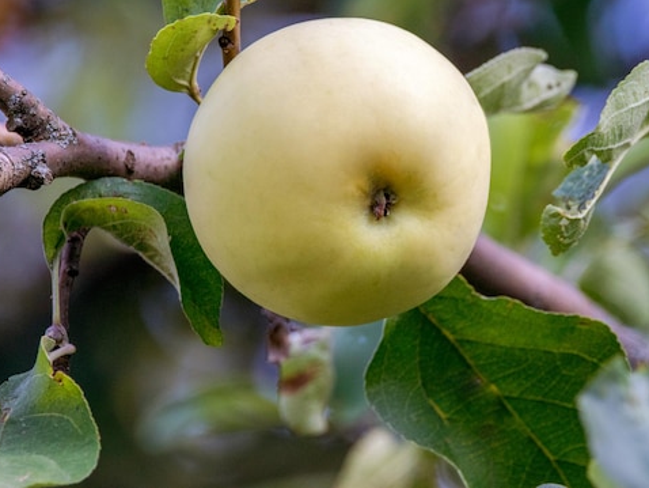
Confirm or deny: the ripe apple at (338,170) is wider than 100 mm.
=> nope
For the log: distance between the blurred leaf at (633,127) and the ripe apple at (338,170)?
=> The segment joining the blurred leaf at (633,127) and the ripe apple at (338,170) has a length of 98 mm.
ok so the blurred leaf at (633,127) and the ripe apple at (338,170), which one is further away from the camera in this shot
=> Seen from the camera, of the blurred leaf at (633,127) and the ripe apple at (338,170) the further one is the blurred leaf.
